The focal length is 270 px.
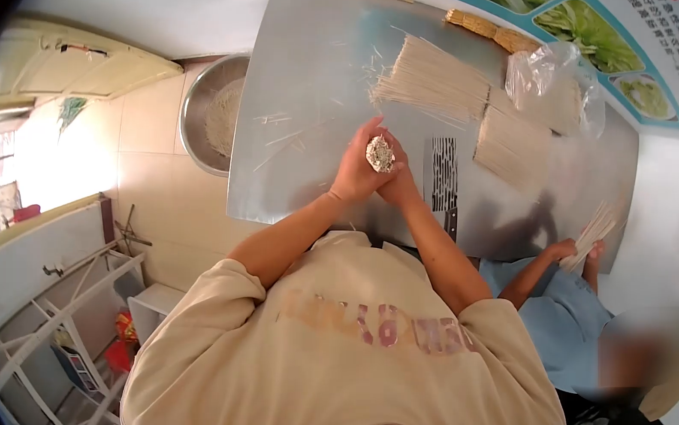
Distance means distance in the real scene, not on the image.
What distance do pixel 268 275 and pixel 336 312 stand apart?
14.7cm

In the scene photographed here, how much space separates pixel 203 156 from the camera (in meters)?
1.39

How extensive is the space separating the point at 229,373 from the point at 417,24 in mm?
803

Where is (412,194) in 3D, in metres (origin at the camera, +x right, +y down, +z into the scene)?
(0.137, -0.035, 0.486)

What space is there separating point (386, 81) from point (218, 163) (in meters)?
1.15

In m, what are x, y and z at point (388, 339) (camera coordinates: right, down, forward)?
(0.052, 0.139, 0.263)

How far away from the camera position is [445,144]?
2.088ft

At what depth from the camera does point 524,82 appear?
48.7cm

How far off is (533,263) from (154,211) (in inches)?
77.25

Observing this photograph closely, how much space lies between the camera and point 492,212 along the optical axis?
1205 mm

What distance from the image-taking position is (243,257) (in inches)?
15.27

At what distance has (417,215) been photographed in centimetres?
46.4

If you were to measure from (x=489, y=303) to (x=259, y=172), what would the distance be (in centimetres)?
60.5

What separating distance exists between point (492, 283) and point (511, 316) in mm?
445

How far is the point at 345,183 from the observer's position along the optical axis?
1.470ft

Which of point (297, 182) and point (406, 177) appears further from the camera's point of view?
point (297, 182)

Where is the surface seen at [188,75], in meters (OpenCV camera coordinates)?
(-0.949, -0.858, 1.288)

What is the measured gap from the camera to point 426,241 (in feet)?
1.48

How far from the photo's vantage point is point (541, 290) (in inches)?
20.92
